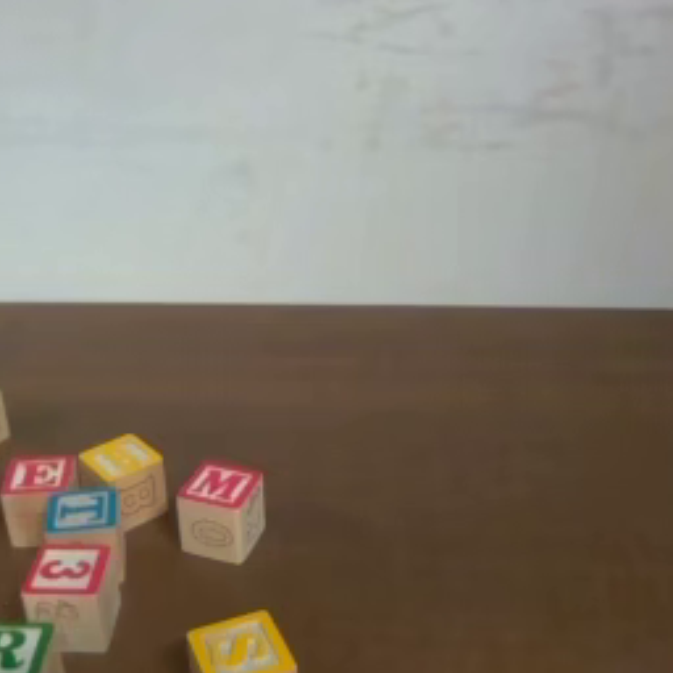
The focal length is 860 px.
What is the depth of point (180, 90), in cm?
56.9
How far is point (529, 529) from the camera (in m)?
0.392
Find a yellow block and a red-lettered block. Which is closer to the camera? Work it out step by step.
Yellow block: at (237, 648), depth ≈ 29.4 cm
Red-lettered block: at (222, 498), depth ≈ 37.3 cm
Compare the depths: 29.4 < 37.3
Closer to the camera: yellow block
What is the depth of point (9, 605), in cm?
36.4
